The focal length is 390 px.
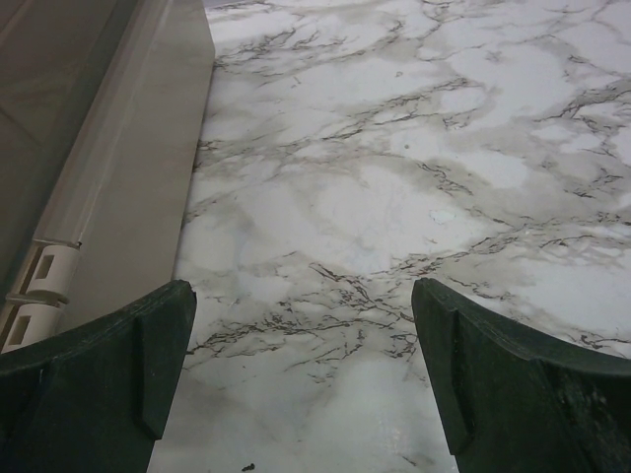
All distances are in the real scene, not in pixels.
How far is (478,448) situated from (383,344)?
0.365 ft

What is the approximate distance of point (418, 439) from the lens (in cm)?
17.6

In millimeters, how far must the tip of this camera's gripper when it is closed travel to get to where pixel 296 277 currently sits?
83

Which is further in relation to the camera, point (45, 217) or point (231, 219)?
point (231, 219)

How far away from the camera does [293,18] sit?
1.292 ft

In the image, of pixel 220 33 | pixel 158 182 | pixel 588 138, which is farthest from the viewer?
pixel 220 33

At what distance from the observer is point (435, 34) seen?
34.4cm

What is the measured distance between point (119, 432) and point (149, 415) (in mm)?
16

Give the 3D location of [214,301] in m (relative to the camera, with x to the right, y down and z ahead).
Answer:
(-0.062, 0.037, 0.230)

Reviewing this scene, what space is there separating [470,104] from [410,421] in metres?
0.23

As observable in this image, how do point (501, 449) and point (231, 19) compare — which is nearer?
point (501, 449)

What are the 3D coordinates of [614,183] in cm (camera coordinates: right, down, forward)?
(18.2, -3.4, 23.5)

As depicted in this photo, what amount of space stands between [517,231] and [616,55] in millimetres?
190

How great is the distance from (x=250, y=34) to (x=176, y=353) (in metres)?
0.35

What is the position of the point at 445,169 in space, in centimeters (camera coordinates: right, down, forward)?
(8.5, -4.6, 25.9)

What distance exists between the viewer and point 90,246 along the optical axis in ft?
0.43

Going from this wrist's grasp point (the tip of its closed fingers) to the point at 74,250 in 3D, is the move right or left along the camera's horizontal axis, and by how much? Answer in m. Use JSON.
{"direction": "left", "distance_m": 0.072}

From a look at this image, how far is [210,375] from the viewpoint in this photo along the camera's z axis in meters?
0.21

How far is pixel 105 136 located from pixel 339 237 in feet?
0.45

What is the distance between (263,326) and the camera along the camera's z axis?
0.712 feet

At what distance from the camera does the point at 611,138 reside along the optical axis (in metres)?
0.25

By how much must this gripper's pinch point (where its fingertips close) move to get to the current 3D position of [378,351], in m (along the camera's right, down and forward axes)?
(0.037, 0.039, 0.052)

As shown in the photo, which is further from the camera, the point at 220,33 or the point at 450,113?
the point at 220,33

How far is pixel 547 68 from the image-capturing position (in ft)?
0.98

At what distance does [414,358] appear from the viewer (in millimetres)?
196

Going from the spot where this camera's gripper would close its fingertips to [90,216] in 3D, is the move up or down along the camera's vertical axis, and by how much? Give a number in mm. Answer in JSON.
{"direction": "up", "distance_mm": 27}

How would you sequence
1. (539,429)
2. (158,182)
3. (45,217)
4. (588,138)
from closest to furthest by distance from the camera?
(539,429)
(45,217)
(158,182)
(588,138)
